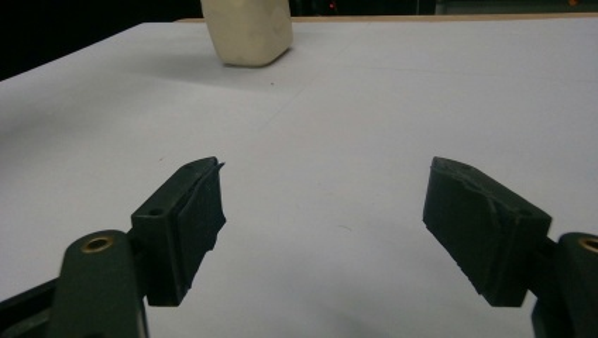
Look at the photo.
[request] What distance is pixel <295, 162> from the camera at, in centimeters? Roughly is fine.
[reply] 21 cm
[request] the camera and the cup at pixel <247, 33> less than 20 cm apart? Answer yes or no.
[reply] no
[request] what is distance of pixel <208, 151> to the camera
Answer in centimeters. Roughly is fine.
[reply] 24 cm
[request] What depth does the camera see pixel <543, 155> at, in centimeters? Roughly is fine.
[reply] 18 cm
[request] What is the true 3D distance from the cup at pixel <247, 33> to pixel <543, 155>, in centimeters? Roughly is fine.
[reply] 28 cm
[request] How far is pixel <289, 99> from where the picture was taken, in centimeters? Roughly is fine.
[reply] 29 cm
